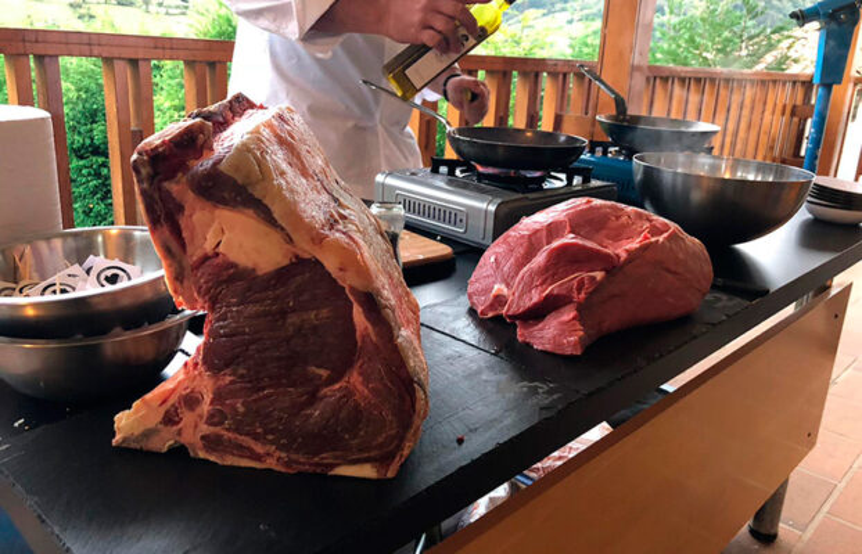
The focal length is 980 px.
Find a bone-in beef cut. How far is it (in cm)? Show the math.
Position in the image: (277, 304)
Edge pixels: (211, 107), (333, 472)
Size in the image = √((333 - 211)² + (472 - 107)²) = 385 px
True size ≈ 42.9 cm
Distance from the camera = focal length × true size / size in the image = 980 × 42.9 / 385 = 109.2 cm
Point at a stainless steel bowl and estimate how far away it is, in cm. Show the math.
Position in the image: (719, 194)
Edge pixels: (635, 183), (803, 202)
Size in the image = √((803 - 635)² + (202 - 183)²) = 169 px
True size ≈ 28.5 cm
Distance from the camera = focal length × true size / size in the image = 980 × 28.5 / 169 = 165.3 cm
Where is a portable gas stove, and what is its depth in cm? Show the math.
Position in the image: (480, 197)
Edge pixels: (377, 200), (616, 191)
Size in the image = √((616 - 377)² + (200 - 191)²) = 239 px
True size ≈ 42.8 cm
Distance from the camera = focal length × true size / size in the image = 980 × 42.8 / 239 = 175.5 cm
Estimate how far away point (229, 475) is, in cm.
109.4
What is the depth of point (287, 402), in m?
1.099
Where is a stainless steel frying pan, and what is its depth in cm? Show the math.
Position in the image: (506, 143)
Edge pixels: (365, 82), (575, 159)
Size in the image = √((575 - 365)² + (159 - 82)²) = 224 px
True size ≈ 38.9 cm
Distance from the camera = focal length × true size / size in the image = 980 × 38.9 / 224 = 170.2 cm
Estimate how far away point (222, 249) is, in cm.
106.5
